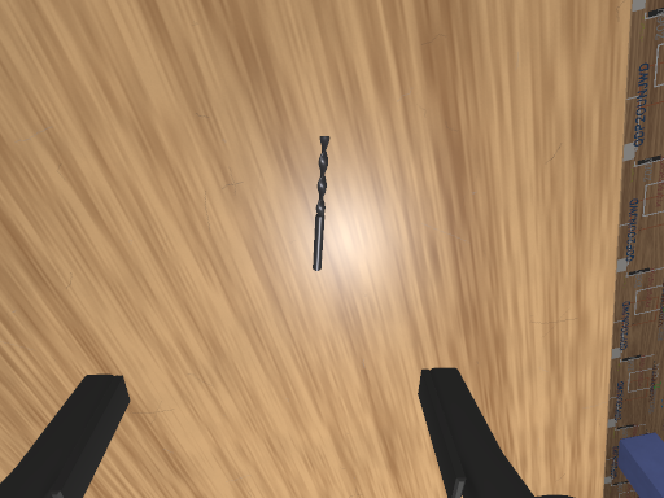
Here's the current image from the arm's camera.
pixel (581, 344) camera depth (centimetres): 25.7
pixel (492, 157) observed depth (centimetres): 20.1
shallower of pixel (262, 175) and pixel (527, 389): pixel (262, 175)
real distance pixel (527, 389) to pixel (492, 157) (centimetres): 16.3
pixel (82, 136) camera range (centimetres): 19.0
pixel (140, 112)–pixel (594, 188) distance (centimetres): 22.1
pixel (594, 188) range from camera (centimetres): 21.0
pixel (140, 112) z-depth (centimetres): 18.6
